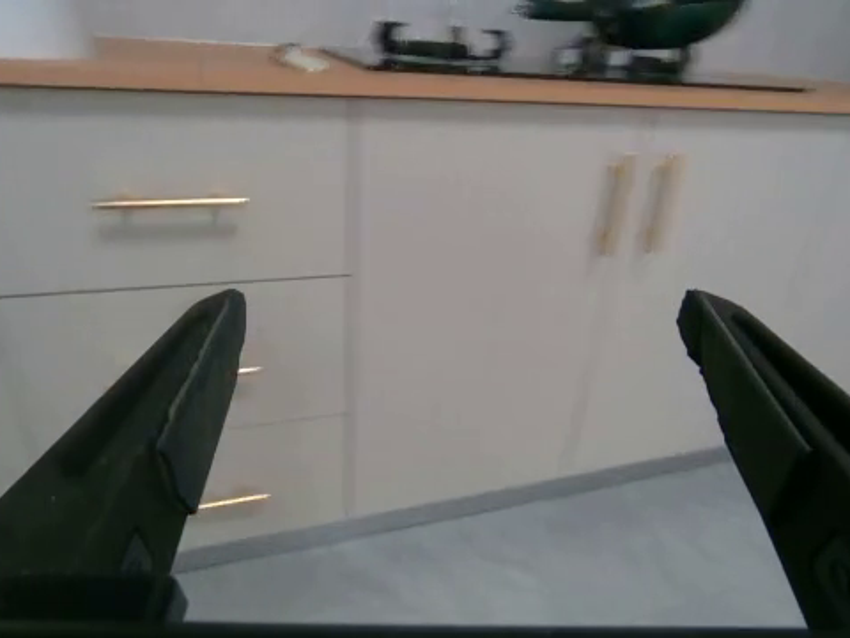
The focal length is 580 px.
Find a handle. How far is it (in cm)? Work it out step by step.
Position in the image: (668, 171)
Edges: (648, 252), (674, 155)
Span in the image = √((674 − 648)² + (252 − 155)²) = 100 px
Physical span ≈ 15.1 cm
Distance from the camera = focal length × physical span / span in the image = 580 × 15.1 / 100 = 87.6 cm
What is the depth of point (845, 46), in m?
1.416
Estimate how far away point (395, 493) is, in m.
0.971
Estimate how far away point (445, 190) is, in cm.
73.5
